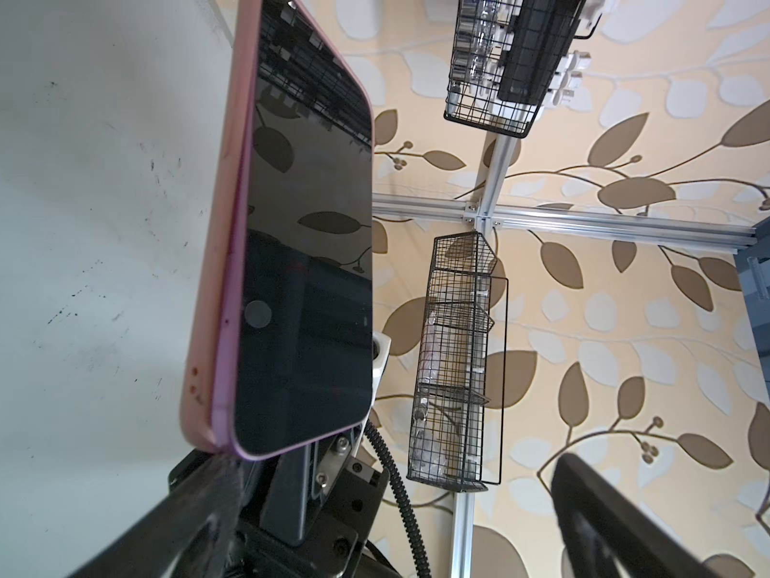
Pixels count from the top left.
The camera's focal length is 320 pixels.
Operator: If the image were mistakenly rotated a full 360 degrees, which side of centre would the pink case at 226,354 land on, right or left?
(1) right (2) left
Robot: 2
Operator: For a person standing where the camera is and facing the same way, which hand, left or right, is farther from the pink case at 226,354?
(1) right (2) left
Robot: 1
